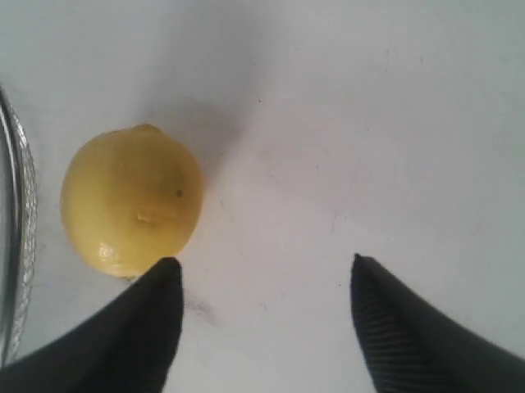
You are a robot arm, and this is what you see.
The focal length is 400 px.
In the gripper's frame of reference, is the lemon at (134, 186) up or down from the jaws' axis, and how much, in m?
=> up: 0.016 m
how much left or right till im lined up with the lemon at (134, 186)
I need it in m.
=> left: 0.049 m
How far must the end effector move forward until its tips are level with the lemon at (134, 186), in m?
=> 0.040 m
